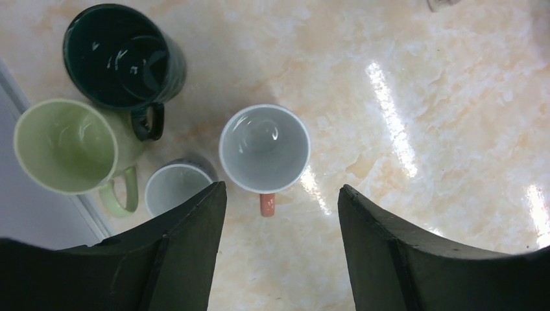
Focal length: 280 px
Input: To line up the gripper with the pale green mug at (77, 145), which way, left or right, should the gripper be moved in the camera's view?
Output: left
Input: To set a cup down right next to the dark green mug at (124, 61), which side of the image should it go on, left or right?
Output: left
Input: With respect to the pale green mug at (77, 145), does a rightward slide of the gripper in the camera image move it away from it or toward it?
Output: away from it
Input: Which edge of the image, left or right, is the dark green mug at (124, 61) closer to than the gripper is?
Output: left
